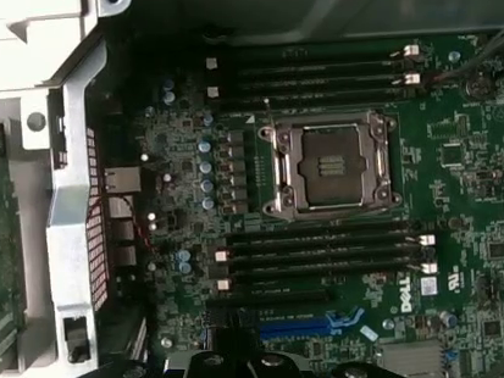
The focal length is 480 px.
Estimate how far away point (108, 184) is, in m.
0.325
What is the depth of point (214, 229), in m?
0.355
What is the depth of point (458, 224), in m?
0.355
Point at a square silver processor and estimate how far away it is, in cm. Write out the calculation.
Position in the image: (332, 173)
Endpoints: (275, 170), (388, 161)
Size in pixels = √((388 − 275)² + (170 − 161)²) = 113 px
Actual size ≈ 8.4 cm
Distance from the camera = focal length × actual size ÷ size in pixels = 480 × 8.4 ÷ 113 = 35.7 cm
